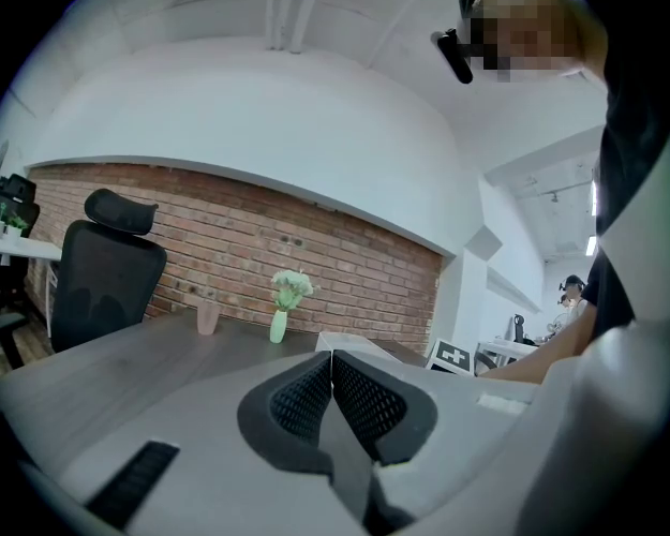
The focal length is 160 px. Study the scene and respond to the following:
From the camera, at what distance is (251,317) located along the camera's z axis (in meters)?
0.732

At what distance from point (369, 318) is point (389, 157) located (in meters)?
1.026

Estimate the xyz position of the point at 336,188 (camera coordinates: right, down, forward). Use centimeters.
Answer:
(0.5, -40.0, 75.8)

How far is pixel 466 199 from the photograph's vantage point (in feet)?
3.255

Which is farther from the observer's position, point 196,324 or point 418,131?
point 418,131

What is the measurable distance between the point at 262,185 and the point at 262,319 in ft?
2.222

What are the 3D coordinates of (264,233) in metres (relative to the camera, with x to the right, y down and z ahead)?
(-0.360, -0.177, 0.774)

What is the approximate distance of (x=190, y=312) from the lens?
57.6 cm

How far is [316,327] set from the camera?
32.89 inches

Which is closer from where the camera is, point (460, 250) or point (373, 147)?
point (373, 147)

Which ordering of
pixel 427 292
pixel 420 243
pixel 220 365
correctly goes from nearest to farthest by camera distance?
pixel 220 365 < pixel 420 243 < pixel 427 292

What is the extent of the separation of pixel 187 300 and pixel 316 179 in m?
0.885

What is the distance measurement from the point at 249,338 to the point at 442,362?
62.7 centimetres

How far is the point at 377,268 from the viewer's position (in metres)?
0.969

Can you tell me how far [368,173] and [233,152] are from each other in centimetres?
71.2

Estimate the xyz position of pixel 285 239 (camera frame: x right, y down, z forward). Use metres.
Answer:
(-0.254, -0.147, 0.807)

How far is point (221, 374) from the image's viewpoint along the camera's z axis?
0.299 metres

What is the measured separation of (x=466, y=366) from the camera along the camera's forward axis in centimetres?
16.1

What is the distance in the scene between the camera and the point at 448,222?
1023mm

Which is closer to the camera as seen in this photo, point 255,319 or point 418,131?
point 255,319

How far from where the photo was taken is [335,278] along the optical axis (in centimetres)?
88.0

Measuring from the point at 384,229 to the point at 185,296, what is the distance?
1185mm

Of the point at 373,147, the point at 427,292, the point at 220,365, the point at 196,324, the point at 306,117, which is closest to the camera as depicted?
the point at 220,365
